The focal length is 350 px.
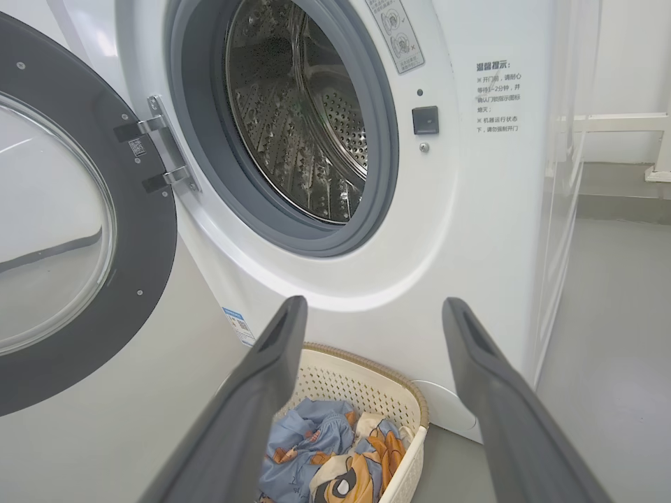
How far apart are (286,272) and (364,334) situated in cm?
15.9

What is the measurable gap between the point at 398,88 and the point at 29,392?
591 millimetres

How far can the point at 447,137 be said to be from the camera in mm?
286

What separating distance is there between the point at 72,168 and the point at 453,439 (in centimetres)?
65.3

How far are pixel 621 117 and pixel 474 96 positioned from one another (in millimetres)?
987

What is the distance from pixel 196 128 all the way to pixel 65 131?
15.2 centimetres

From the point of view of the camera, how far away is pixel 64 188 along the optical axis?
47.3 centimetres

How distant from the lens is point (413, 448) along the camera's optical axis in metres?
0.352

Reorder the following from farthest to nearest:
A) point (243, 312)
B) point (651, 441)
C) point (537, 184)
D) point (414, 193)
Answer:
point (243, 312) → point (651, 441) → point (414, 193) → point (537, 184)

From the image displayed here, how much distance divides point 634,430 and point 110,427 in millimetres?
935

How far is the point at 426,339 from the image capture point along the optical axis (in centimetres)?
40.5

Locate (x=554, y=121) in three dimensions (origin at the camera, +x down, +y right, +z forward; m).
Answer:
(-0.092, 0.153, 0.234)

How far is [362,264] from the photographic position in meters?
0.434

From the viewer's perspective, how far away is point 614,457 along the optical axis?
415 mm

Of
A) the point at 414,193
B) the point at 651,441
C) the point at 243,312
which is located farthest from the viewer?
the point at 243,312

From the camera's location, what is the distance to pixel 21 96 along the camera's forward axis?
1.383 ft

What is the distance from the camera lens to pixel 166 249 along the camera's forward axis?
0.556m

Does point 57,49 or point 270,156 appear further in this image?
point 270,156

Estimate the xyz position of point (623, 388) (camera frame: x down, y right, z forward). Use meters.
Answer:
(0.221, 0.466, 0.496)

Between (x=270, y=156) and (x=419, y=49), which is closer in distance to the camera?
(x=419, y=49)

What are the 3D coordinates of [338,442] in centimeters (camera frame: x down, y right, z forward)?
(27.4, 0.3, 47.4)

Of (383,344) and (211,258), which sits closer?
(383,344)

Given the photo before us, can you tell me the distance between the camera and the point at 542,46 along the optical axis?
0.680ft
